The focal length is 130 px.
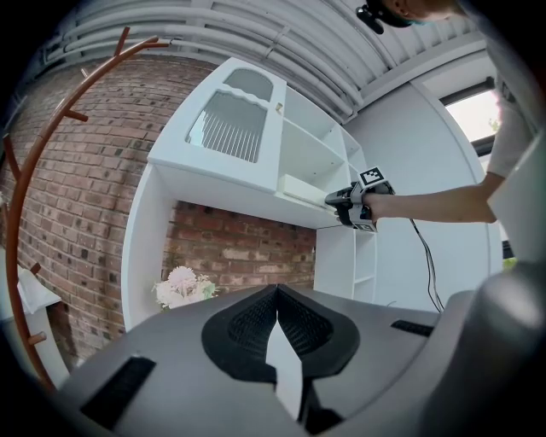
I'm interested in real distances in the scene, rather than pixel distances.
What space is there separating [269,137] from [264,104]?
162 mm

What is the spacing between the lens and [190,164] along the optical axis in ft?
0.753

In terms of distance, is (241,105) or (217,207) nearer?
(241,105)

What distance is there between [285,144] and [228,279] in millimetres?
660

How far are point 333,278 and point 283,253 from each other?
28.5 cm

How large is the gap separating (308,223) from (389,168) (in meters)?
0.982

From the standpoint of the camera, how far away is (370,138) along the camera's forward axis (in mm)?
1028

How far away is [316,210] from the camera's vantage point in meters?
0.419

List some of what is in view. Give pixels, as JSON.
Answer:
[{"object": "ribbed white ceiling", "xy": [256, 35]}]

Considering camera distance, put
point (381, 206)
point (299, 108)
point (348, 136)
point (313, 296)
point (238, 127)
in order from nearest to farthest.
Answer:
point (313, 296) < point (381, 206) < point (238, 127) < point (299, 108) < point (348, 136)

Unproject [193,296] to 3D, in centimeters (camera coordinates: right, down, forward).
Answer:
(-16.7, 16.1, 21.6)

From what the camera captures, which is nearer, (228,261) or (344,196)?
(344,196)

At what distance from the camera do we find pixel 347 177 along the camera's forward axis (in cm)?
57.1

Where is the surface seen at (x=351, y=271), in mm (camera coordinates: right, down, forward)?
(334, 228, 483)

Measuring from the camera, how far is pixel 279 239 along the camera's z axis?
68.8 cm

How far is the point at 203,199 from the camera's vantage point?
0.411m

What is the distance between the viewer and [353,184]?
0.315 meters

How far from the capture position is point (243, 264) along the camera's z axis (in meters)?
0.570
